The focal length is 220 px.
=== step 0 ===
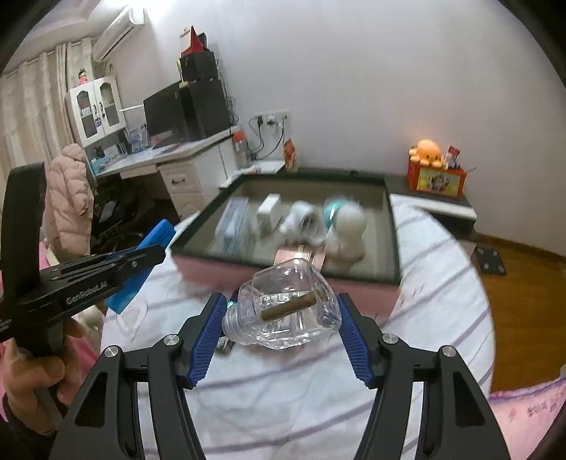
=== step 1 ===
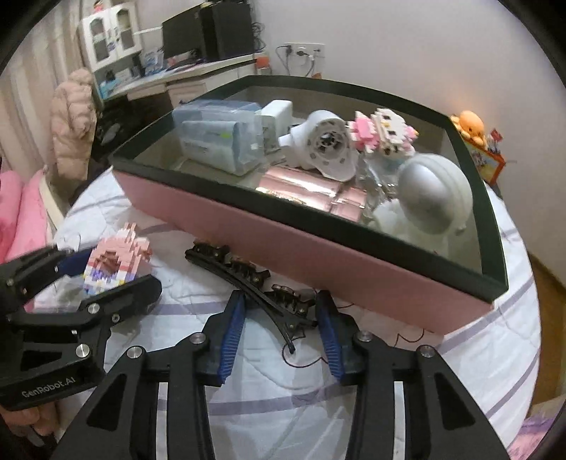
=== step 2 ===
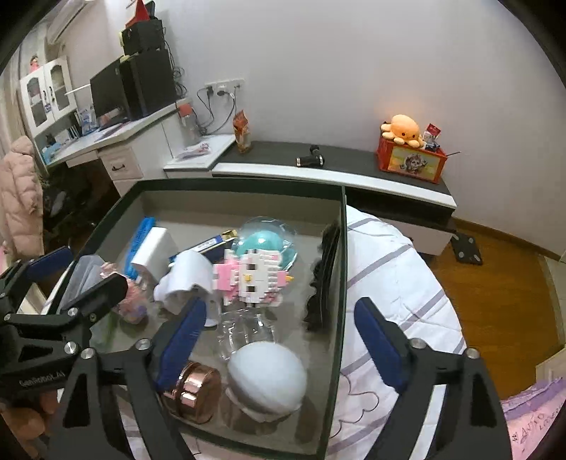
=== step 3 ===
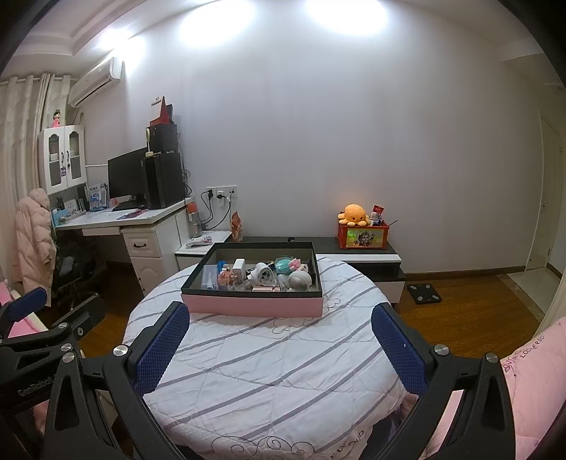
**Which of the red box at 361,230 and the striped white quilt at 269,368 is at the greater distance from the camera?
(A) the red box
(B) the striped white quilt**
(A)

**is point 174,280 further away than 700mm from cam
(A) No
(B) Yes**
(A)

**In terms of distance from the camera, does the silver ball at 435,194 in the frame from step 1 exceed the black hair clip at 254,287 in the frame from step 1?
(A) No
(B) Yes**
(A)

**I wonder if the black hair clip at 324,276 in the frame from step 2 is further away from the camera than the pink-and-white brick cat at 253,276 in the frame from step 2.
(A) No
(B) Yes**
(B)

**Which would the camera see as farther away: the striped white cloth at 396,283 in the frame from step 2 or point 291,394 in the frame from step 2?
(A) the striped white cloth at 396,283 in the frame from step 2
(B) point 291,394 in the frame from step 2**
(A)

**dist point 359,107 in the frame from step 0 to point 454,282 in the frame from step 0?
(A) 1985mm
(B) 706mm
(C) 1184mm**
(C)

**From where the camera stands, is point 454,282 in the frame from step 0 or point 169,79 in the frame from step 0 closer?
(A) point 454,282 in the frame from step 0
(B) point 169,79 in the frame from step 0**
(A)

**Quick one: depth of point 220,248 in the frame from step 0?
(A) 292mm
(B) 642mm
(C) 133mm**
(A)

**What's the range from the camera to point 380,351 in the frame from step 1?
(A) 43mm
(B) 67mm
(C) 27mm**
(B)

